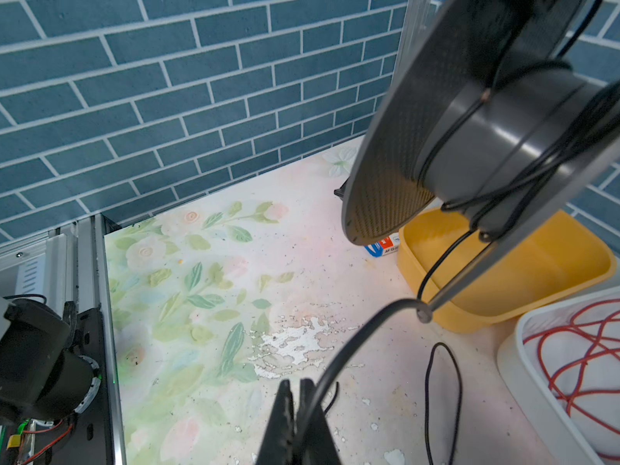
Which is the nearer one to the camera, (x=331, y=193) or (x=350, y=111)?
(x=331, y=193)

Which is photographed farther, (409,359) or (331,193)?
(331,193)

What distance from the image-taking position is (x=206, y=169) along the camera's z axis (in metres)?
0.551

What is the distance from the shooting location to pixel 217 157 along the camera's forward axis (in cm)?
54.8

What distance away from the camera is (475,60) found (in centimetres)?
12.6

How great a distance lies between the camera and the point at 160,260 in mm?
418

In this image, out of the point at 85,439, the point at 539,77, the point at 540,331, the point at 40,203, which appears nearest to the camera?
the point at 539,77

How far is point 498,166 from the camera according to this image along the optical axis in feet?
0.442

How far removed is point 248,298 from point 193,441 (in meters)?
0.167

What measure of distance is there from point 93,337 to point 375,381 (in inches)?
14.57

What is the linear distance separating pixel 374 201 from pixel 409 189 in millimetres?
36

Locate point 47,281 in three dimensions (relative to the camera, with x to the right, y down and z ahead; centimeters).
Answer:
(-41.8, 7.3, 38.5)

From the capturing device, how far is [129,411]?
0.933 ft

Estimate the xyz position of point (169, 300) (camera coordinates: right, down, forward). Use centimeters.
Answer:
(-21.0, 9.5, 37.3)

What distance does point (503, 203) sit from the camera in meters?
0.138

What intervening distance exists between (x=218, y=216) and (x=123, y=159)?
0.189 meters

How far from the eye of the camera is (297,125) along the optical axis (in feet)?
2.005
